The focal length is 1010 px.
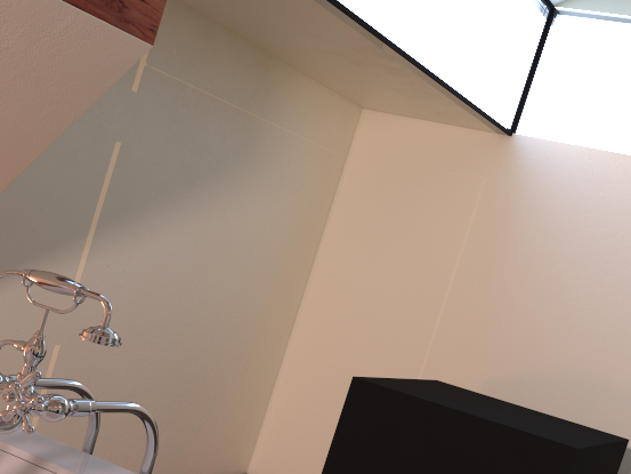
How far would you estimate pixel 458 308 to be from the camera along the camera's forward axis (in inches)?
184

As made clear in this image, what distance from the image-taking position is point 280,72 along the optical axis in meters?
4.46

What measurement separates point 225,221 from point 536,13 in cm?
172

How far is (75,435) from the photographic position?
393 centimetres

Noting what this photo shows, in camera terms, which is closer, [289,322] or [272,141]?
[272,141]

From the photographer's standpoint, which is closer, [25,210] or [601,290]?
[25,210]

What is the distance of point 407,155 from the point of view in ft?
16.2

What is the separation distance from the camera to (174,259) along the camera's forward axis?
4155 mm

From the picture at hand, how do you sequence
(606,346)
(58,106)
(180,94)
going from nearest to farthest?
(58,106) < (180,94) < (606,346)

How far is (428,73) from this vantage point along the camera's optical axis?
385 cm

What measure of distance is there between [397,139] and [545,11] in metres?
0.90

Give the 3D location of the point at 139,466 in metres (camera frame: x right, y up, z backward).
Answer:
(-0.75, -0.98, -4.33)

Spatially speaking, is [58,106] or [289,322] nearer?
[58,106]

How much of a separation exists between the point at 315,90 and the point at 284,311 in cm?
107

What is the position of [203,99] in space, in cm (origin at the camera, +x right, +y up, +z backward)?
(-43, 53, -408)

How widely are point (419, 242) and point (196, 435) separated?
4.52 ft

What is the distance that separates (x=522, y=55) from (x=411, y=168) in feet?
2.40

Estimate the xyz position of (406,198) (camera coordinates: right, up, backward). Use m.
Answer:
(0.44, 0.19, -4.89)

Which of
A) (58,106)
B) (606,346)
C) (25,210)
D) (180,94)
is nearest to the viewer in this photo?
(58,106)

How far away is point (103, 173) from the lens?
370 centimetres

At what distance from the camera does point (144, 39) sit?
2581 millimetres

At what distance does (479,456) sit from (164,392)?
5.08ft

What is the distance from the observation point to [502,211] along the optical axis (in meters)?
4.64
